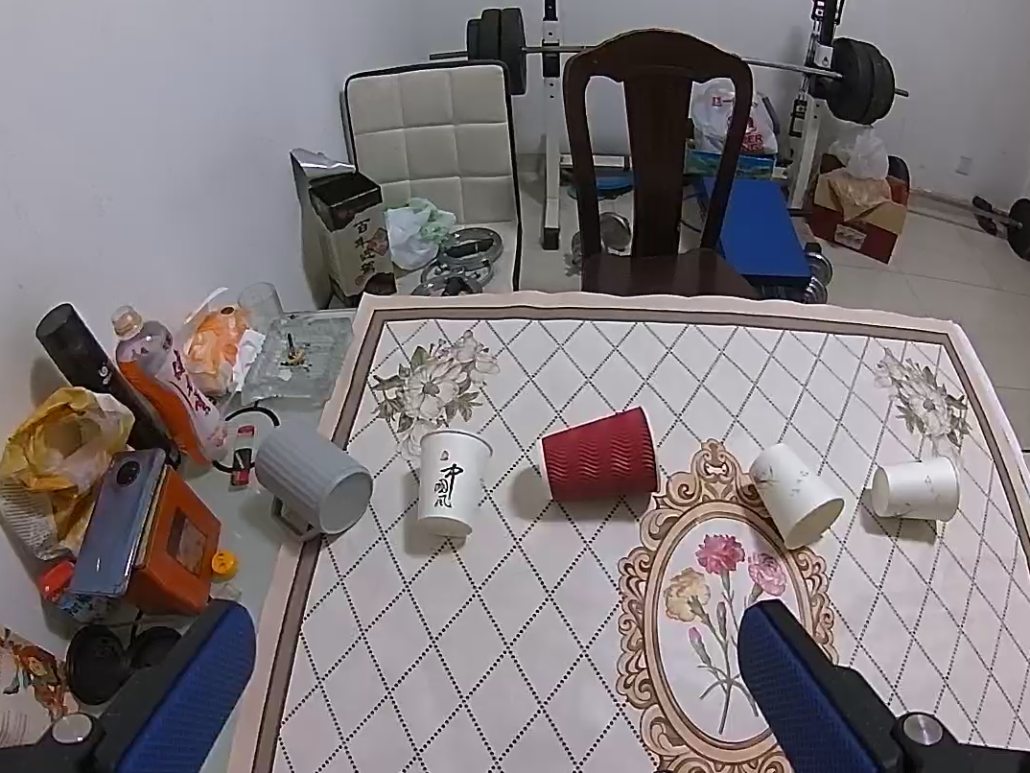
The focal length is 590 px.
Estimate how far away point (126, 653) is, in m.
0.492
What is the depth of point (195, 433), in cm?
60.6
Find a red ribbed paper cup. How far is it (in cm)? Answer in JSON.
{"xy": [602, 457], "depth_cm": 52.9}
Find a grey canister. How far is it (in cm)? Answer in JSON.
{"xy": [320, 488], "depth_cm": 52.9}
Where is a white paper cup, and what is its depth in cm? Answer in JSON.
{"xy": [794, 492], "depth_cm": 49.3}
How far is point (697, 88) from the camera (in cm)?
178.3
